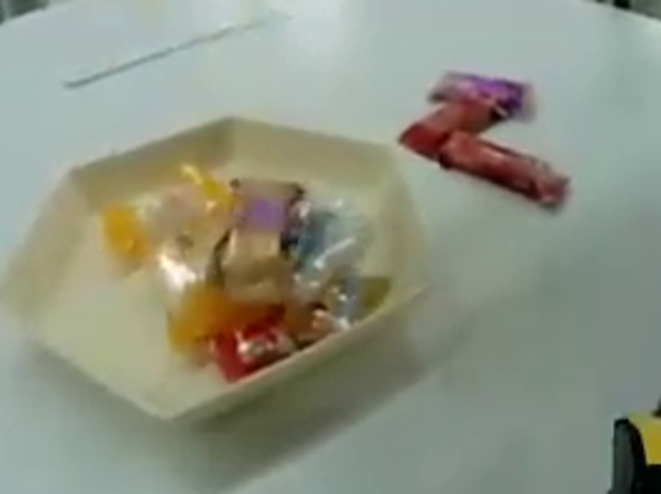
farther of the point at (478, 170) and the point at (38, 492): the point at (478, 170)
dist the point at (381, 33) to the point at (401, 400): 19.2 inches
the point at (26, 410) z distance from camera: 7.8 inches
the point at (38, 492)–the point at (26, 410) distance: 1.7 inches
